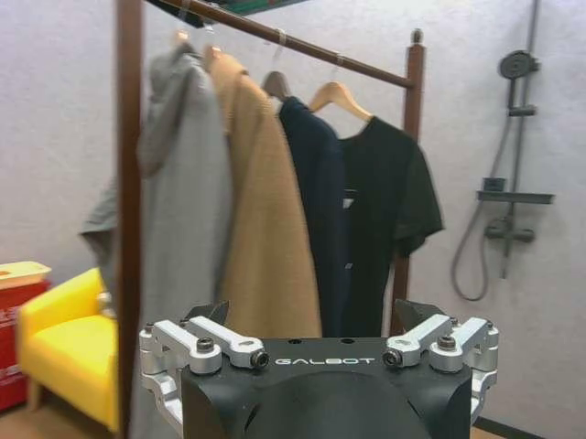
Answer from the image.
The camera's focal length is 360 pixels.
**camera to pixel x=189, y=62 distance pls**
Around 50 centimetres

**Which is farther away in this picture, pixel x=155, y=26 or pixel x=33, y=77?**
Pixel x=155, y=26

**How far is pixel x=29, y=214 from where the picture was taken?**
Around 179 centimetres

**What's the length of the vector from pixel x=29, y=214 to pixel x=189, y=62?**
Around 176 centimetres

